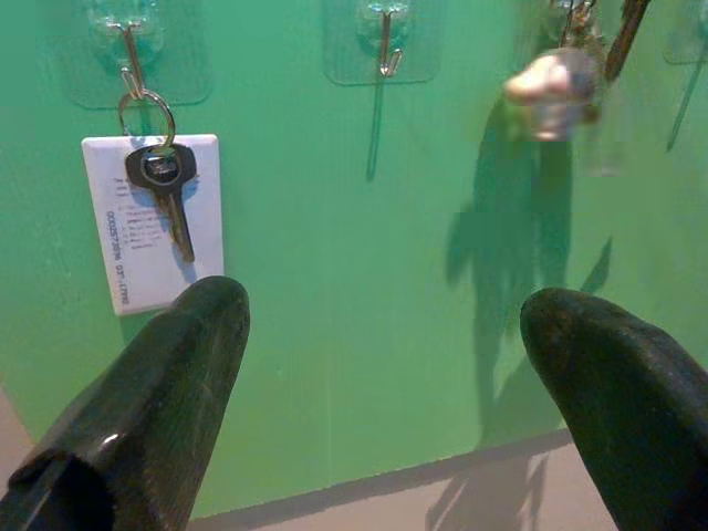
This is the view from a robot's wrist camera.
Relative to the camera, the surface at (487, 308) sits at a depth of 30.1 centimeters.
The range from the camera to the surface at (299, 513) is 39.2 centimeters.
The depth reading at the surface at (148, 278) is 21.2 centimeters.
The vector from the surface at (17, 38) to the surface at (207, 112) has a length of 6.8 centimeters.
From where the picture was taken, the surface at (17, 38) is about 16.1 centimeters away.
